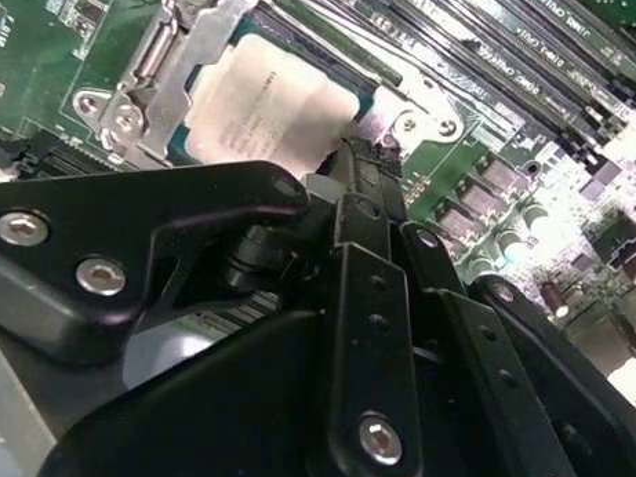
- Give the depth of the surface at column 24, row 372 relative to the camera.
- 66 millimeters.
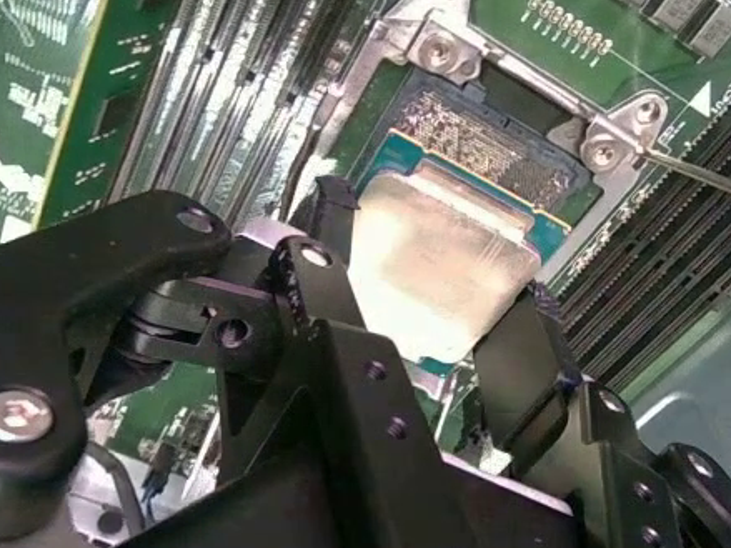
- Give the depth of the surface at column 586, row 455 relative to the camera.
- 100 millimeters.
